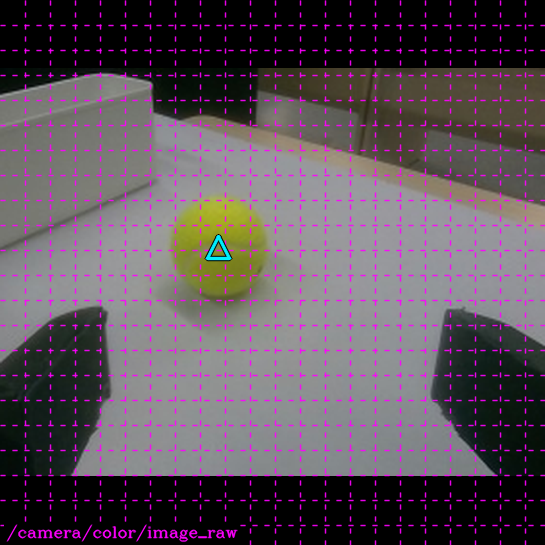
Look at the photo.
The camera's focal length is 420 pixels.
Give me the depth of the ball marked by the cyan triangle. 10.3 inches
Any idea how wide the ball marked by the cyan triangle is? 2.4 inches
